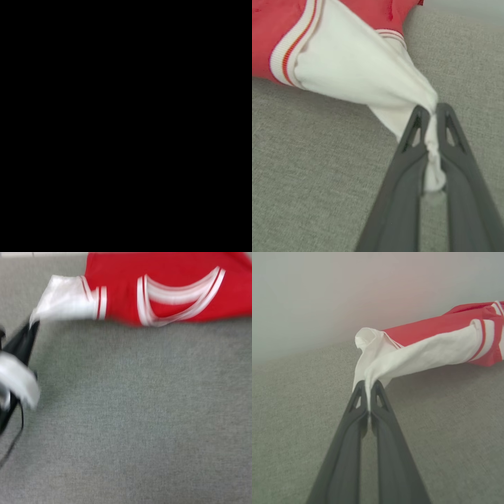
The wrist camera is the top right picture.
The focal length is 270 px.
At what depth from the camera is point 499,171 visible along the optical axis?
0.626ft

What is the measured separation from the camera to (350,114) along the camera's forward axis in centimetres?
21.7

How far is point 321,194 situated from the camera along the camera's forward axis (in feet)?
0.62

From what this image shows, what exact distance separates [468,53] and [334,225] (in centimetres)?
19.2

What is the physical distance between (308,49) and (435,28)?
16.2cm

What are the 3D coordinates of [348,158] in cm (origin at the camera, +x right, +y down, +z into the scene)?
(-2.0, 2.2, 20.0)

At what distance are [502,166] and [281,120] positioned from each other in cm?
16.9

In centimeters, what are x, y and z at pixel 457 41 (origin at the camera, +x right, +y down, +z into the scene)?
(8.2, -8.8, 26.5)

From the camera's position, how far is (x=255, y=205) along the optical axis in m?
0.19

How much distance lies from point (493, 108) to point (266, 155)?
0.579 feet

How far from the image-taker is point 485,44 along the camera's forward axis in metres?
0.26

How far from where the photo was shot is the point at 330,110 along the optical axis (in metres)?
0.22

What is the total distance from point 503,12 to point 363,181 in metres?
0.38

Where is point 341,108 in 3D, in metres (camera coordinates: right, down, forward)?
(-0.027, -0.014, 0.220)

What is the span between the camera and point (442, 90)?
22.8 cm

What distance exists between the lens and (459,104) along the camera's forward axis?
0.724 feet

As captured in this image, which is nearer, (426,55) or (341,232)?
(341,232)

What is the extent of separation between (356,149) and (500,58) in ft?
0.55

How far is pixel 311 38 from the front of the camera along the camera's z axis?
0.17 meters
